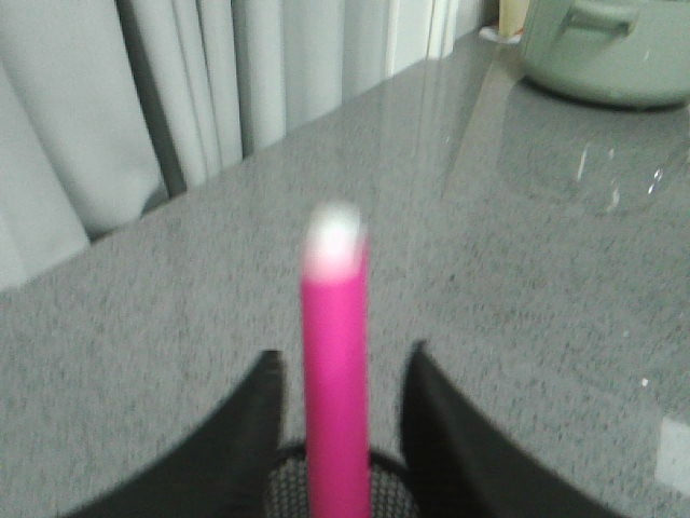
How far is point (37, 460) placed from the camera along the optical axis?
0.889ft

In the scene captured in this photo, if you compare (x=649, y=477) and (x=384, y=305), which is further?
(x=384, y=305)

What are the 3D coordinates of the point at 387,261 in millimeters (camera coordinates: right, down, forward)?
(33, 21, 413)

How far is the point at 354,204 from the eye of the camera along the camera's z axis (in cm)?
48.7

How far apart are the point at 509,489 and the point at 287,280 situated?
33.5cm

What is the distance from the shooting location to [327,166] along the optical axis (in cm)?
54.9

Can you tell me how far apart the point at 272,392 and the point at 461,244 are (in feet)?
1.175

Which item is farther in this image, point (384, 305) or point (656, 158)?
point (656, 158)

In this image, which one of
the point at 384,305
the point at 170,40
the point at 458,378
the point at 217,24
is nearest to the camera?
the point at 458,378

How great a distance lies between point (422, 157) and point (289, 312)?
0.274m

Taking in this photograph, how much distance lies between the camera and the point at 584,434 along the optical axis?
28.6 centimetres

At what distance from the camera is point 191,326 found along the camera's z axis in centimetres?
35.1

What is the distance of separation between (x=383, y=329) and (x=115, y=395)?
16.6 cm

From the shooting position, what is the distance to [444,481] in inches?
3.05

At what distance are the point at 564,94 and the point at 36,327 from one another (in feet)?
2.131

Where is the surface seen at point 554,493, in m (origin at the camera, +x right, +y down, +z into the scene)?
(0.025, 0.031, 0.064)

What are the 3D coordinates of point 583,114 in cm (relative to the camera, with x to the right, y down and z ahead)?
(29.8, -15.1, 66.8)

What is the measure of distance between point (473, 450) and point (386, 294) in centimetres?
30.8

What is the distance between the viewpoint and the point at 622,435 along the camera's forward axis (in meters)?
0.286

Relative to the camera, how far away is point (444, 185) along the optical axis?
1.693ft

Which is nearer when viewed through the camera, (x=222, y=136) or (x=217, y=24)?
(x=217, y=24)

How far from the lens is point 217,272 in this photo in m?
0.398

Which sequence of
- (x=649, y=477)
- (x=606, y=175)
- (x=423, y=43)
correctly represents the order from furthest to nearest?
(x=423, y=43) → (x=606, y=175) → (x=649, y=477)
